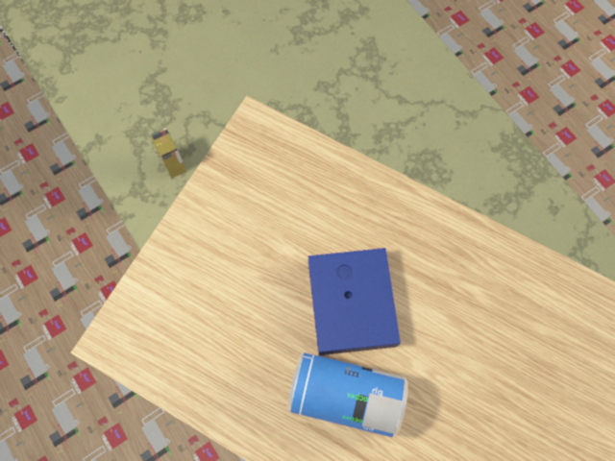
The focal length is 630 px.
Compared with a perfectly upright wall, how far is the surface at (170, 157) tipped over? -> Approx. 1 deg.
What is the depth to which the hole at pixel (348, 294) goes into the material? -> Approx. 0.9 cm.
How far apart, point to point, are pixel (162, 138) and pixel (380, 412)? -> Approx. 40.2 cm.
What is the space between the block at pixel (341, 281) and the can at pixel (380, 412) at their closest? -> Approx. 0.5 cm.
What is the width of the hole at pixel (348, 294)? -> Approx. 1.0 cm.
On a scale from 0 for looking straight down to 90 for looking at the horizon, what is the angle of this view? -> Approx. 19 deg.
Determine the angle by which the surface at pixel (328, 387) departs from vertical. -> Approx. 88 deg.
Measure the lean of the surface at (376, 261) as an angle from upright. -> Approx. 90 deg.
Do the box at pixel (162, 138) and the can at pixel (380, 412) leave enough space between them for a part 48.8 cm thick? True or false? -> False.
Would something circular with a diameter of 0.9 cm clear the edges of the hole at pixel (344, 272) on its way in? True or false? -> True.
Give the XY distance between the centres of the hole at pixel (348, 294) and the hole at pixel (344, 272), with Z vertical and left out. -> Approx. 2.8 cm.
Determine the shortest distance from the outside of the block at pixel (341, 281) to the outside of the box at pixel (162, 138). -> Approx. 19.9 cm.
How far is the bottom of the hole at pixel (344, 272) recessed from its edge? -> Approx. 0.3 cm.
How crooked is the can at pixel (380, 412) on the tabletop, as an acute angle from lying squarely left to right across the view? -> Approx. 13 deg.
